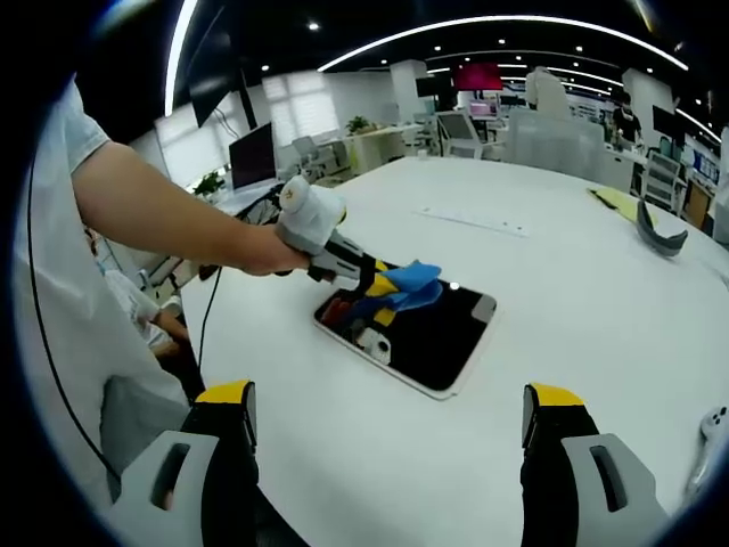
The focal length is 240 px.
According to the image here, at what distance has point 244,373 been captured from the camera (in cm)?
29.0

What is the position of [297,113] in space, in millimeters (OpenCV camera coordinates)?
(-1638, -3360, 3799)

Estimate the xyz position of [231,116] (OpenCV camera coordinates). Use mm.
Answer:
(-2703, -2990, 3018)

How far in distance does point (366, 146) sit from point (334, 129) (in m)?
1.614

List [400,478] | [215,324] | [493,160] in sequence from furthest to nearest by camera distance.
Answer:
[493,160] > [215,324] > [400,478]

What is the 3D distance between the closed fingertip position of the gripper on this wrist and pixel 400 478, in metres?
0.130

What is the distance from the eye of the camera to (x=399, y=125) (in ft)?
12.790

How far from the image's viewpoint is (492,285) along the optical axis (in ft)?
1.076

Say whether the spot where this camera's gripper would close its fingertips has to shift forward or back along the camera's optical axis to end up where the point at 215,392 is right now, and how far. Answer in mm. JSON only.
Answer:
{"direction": "back", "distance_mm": 49}

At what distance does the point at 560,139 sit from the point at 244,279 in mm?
1211

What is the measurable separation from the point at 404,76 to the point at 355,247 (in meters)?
6.404

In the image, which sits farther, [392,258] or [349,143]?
[349,143]

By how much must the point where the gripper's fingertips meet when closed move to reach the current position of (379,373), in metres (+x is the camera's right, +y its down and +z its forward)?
(-0.010, 0.052, 0.132)

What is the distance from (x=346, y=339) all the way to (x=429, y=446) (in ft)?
0.562

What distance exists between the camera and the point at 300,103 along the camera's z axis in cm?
373.1

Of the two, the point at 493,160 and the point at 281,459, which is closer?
the point at 281,459

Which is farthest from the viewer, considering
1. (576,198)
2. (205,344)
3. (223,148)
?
(223,148)

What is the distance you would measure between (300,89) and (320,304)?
5325mm

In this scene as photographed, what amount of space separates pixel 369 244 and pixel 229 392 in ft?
1.418

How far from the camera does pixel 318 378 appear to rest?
268mm

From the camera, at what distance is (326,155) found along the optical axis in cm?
398.3

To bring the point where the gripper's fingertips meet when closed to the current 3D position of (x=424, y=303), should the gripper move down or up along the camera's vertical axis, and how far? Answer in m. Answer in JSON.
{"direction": "up", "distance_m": 0.022}

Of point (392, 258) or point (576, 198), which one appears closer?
point (392, 258)

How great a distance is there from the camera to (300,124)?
12.887ft

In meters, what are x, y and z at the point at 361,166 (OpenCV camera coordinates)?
(-0.289, -1.893, 3.722)

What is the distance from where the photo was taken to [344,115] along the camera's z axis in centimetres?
446.4

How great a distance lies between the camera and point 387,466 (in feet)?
0.568
